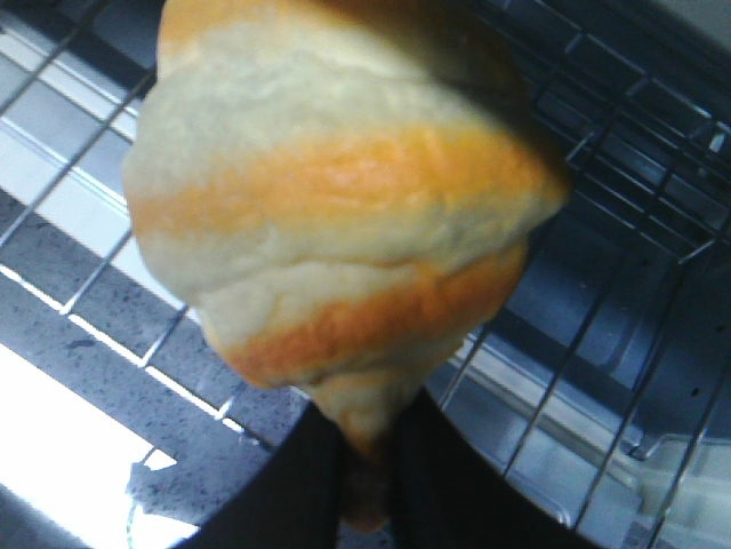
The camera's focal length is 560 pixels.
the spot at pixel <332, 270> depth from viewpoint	0.10 metres
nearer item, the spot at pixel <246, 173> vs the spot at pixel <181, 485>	the spot at pixel <246, 173>
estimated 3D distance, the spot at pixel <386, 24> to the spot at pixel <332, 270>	0.04 metres
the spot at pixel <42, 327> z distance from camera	0.20 metres
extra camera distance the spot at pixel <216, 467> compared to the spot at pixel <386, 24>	0.11 metres
